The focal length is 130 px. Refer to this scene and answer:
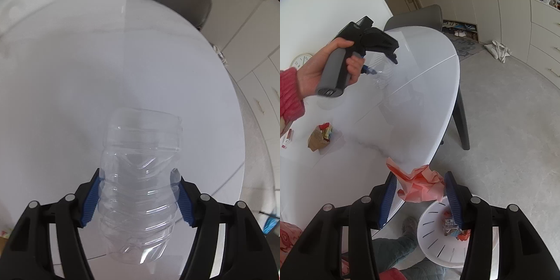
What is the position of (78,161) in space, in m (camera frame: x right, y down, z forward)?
(-0.077, 0.027, 0.152)

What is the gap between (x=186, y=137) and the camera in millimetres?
175

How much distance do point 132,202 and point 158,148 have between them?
0.242ft

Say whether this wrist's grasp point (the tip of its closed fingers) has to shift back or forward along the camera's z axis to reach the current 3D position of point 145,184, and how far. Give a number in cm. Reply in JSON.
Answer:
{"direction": "forward", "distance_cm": 2.2}

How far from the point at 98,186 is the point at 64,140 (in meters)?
0.092

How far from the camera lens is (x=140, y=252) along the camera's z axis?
0.434 ft

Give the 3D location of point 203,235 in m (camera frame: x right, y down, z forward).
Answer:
(0.030, 0.045, 0.045)

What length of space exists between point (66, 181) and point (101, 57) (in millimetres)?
199

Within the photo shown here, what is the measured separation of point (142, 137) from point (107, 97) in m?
0.075

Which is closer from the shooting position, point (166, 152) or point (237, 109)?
point (166, 152)

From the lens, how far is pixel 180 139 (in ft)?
0.566

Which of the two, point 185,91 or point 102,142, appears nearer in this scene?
point 102,142

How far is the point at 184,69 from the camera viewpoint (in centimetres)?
20.0

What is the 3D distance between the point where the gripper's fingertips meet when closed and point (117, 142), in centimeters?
4.8

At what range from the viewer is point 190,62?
20.6 cm

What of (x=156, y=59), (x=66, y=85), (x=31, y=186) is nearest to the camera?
(x=31, y=186)

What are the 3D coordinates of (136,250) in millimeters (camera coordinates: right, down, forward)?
(-3, 148, 132)

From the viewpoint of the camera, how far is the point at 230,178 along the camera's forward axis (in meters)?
0.173

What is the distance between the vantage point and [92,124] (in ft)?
0.535

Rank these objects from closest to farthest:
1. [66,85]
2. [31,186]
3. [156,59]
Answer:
[31,186]
[66,85]
[156,59]

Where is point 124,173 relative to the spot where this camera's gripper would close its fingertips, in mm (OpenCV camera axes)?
(-14, 5, 22)

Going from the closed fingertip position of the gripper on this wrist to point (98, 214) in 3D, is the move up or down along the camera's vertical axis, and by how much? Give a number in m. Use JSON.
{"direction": "down", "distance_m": 0.059}

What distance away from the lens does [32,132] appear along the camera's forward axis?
14.9cm

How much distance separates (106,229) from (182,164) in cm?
13.1

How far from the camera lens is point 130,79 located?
0.182 meters
